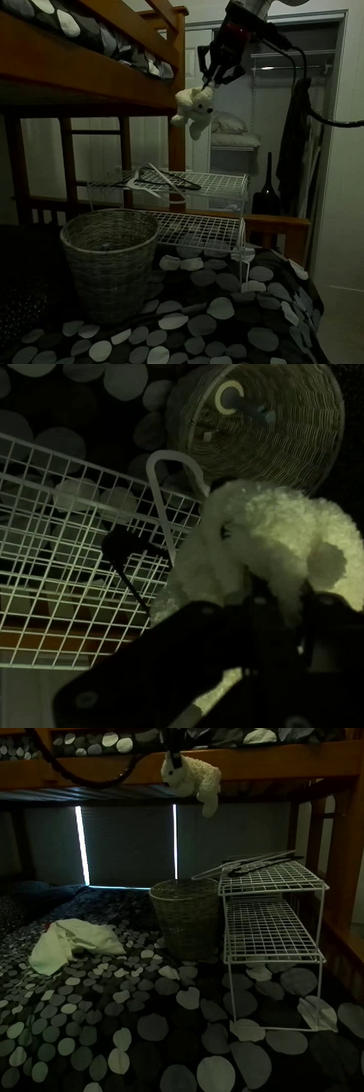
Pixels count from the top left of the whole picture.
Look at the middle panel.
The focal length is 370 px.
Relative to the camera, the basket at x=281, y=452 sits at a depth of 29.1 inches.
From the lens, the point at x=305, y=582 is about 5.8 inches away.
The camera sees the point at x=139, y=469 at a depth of 31.0 inches.
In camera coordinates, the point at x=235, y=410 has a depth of 29.5 inches.
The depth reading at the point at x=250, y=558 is 6.2 inches.
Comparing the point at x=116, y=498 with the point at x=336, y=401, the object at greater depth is the point at x=116, y=498.
